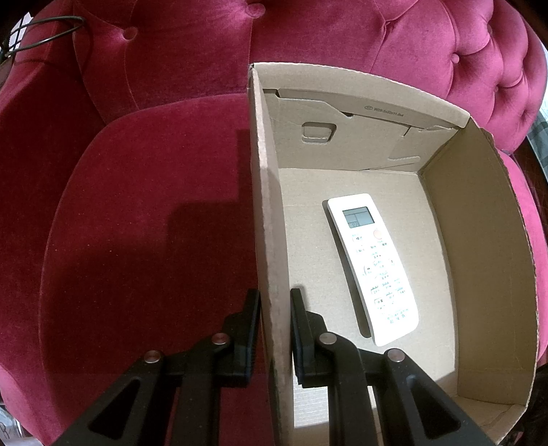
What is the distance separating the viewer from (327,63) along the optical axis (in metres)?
0.26

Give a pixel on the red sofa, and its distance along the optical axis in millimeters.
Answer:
(148, 224), 192 millimeters

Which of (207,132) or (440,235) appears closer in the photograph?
(440,235)

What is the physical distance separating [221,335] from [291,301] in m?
0.03

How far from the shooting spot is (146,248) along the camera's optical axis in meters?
0.18

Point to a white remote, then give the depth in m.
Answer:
(375, 267), 0.167 m

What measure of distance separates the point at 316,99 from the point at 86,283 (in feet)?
0.88

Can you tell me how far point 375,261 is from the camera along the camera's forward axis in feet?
0.56

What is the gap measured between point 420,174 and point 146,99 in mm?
412

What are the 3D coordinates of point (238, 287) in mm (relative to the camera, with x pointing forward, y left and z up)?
(172, 29, -52)

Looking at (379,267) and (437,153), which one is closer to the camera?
(379,267)

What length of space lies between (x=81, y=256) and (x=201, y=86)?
11.07 inches

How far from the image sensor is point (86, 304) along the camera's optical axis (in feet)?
0.49

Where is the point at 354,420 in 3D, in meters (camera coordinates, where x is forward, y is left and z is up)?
(0.039, -0.022, -0.051)

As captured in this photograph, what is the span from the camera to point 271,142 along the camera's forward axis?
0.11 m

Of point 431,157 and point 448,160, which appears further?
point 431,157

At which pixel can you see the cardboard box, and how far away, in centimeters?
(272, 224), 7.9 centimeters

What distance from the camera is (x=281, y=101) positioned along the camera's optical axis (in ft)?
0.49

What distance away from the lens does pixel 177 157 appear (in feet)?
0.76

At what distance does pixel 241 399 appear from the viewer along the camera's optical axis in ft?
0.43
